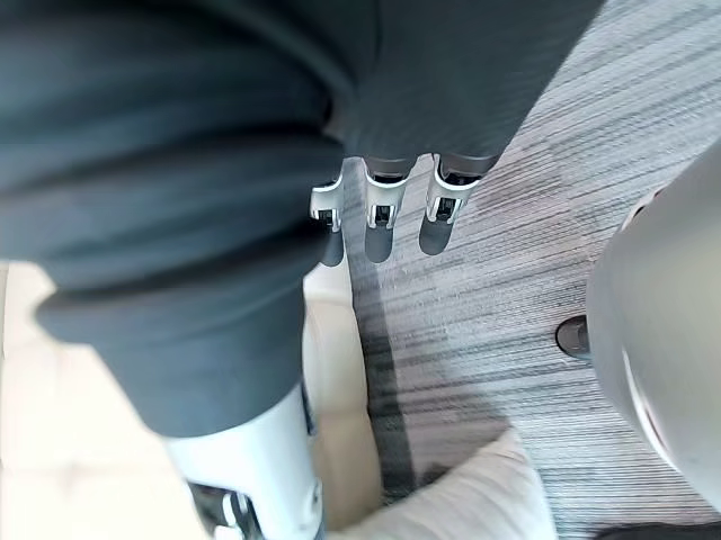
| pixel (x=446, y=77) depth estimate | 2.6 inches. |
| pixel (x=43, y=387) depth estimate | 19.9 inches. |
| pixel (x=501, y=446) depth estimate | 20.7 inches. |
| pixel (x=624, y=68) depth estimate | 20.4 inches. |
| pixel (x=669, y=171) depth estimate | 18.9 inches. |
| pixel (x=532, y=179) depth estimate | 22.3 inches. |
